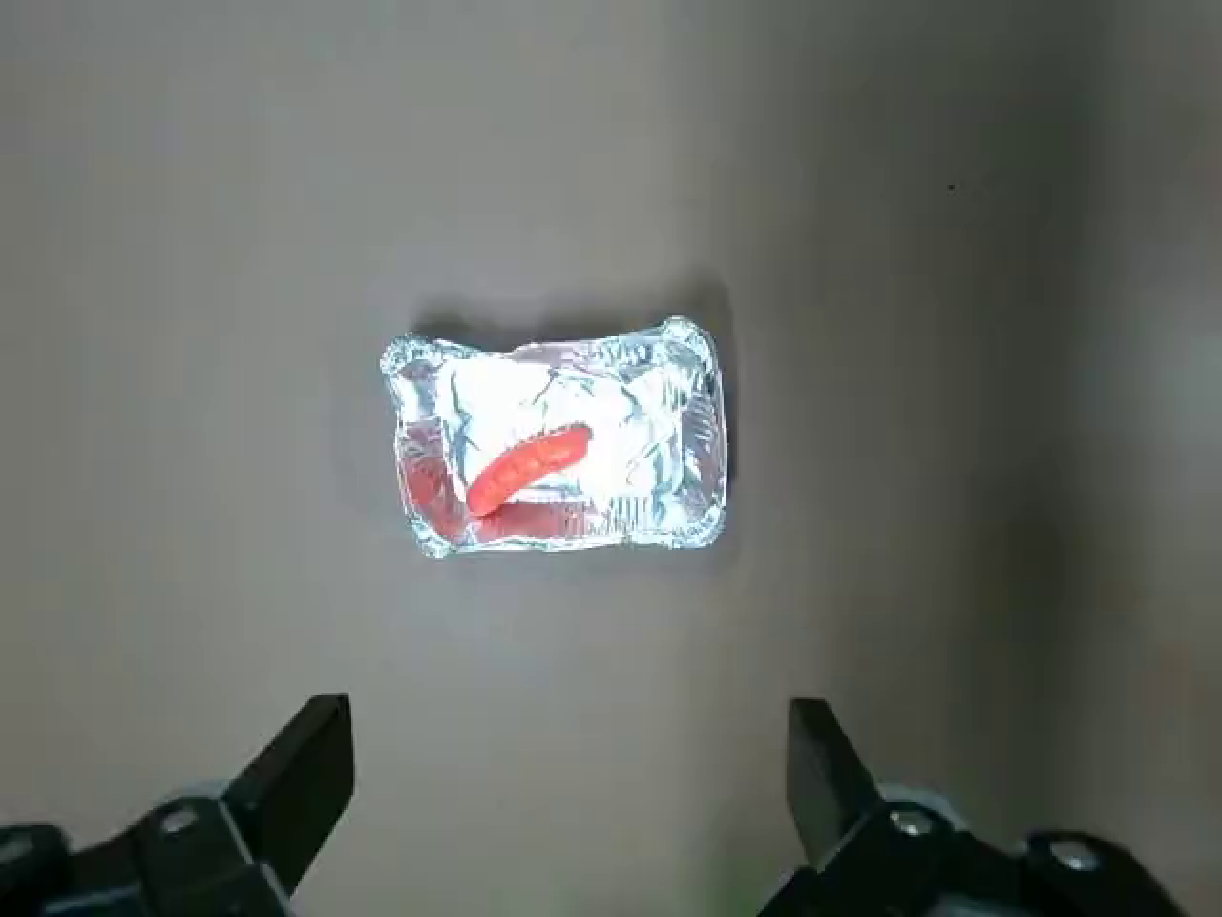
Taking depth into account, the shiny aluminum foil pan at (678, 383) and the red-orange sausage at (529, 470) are 0.123 m apart.
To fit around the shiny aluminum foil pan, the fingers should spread 0.146 m.
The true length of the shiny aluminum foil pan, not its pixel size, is 0.229 m.
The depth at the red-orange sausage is 0.532 m.
